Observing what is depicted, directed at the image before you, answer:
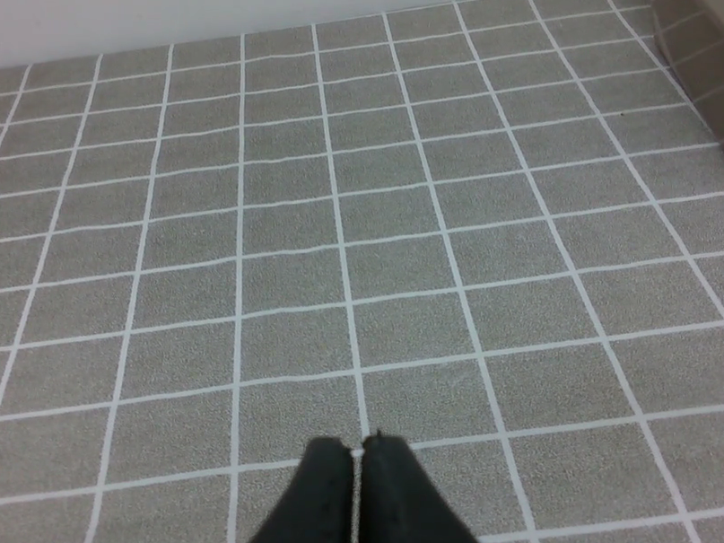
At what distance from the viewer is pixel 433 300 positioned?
0.341 m

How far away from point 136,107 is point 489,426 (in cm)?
31.6

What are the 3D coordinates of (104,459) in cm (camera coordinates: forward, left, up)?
(28.9, 9.3, -6.8)

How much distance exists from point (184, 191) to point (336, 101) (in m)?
0.113

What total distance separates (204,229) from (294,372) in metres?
0.111

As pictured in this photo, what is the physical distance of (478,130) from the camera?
44.0cm

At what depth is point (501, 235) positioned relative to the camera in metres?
0.371

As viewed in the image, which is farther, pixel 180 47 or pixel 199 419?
pixel 180 47

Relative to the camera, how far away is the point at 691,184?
387 mm

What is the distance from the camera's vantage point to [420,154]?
427 mm

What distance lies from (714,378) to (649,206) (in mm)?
105

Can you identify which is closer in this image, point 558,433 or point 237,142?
point 558,433

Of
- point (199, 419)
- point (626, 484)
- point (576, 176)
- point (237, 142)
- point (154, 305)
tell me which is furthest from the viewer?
point (237, 142)

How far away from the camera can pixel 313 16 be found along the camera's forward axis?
56.3 cm

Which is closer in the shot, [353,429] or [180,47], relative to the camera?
[353,429]

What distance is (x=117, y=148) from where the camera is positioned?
18.07 inches

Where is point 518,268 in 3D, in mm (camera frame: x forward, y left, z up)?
(353, -67, 1)

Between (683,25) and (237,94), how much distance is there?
24.9 centimetres

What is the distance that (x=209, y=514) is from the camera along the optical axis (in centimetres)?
26.8

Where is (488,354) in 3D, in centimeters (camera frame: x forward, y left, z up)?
(31.5, -4.9, -3.2)

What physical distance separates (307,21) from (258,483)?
0.379 metres

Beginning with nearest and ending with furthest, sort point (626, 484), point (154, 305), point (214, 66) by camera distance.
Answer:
1. point (626, 484)
2. point (154, 305)
3. point (214, 66)

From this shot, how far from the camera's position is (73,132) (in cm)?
47.8
